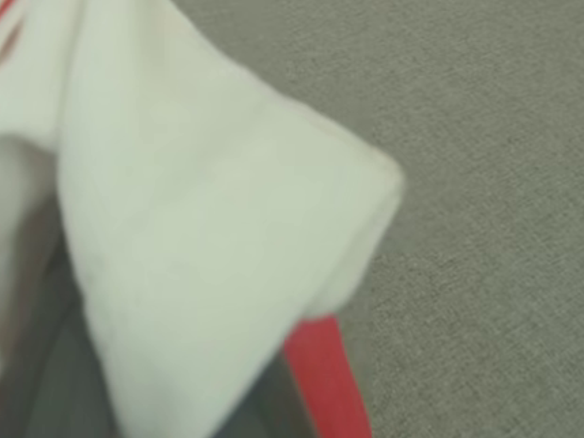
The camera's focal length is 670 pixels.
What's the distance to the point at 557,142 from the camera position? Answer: Around 30.0cm
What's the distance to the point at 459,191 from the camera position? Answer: Around 27.2cm
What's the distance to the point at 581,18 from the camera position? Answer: Around 35.2cm
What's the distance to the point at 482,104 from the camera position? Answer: Around 30.1cm
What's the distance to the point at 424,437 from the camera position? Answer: Around 21.7cm
